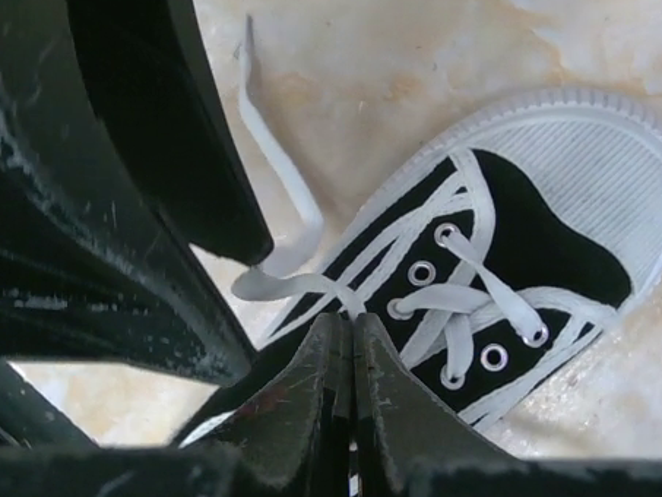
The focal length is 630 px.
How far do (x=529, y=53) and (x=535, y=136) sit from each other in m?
0.055

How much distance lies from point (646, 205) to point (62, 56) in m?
0.179

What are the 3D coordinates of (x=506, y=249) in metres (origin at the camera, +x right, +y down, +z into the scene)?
(0.058, 0.000, 0.206)

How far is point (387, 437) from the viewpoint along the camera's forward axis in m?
0.078

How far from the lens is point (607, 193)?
201 mm

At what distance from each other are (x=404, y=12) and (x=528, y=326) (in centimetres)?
13.7

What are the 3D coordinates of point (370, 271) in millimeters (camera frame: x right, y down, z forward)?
(14, 8, 211)

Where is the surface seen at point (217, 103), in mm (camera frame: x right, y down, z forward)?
(-25, -33, 144)

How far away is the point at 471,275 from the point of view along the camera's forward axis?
0.204m

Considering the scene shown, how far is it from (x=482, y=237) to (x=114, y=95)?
12.3cm

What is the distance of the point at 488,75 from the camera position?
248 millimetres

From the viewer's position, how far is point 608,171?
0.658 ft

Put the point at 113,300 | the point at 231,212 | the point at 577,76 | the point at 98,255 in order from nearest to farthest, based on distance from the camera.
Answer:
1. the point at 98,255
2. the point at 113,300
3. the point at 231,212
4. the point at 577,76

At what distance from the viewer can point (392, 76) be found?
25.6 centimetres

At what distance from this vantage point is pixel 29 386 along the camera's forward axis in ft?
0.990

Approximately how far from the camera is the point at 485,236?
20.7cm

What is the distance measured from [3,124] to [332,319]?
0.080m

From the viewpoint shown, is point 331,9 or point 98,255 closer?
point 98,255

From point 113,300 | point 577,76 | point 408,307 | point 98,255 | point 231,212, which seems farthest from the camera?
point 577,76

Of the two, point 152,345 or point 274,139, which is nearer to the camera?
point 152,345

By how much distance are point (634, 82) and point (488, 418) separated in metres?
0.141

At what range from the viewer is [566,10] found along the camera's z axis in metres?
0.240

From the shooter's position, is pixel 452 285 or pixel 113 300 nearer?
pixel 113 300
